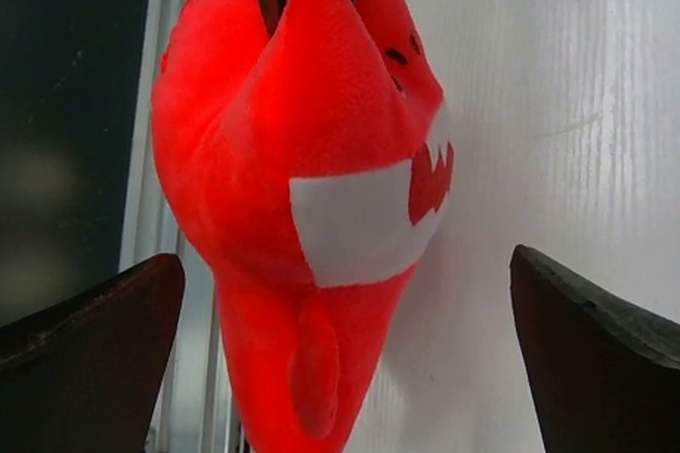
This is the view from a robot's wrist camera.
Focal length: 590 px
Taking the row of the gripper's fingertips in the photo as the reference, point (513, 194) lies above it.
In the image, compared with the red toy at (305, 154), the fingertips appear lower.
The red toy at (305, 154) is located 0.030 metres from the end effector's fingertips.
